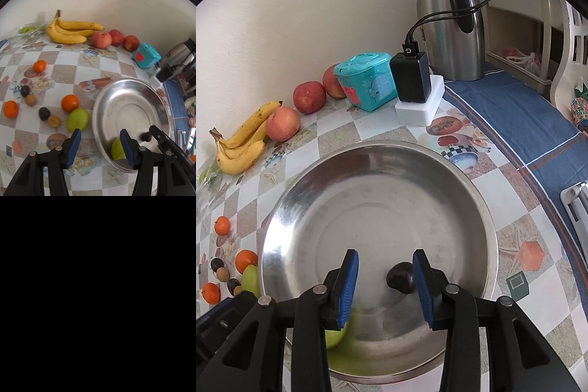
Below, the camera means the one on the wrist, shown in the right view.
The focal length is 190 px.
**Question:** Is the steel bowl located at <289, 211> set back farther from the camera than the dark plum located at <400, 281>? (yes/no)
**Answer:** Yes

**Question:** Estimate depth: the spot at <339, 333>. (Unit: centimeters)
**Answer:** 11.4 centimeters from the camera.

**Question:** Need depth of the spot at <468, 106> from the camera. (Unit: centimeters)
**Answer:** Close to 24.3 centimeters.

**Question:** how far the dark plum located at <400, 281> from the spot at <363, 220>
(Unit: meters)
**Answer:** The distance is about 0.077 meters.

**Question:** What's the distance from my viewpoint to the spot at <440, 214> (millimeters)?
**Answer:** 170 millimeters from the camera.

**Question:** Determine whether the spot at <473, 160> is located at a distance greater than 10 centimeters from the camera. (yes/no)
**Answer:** Yes

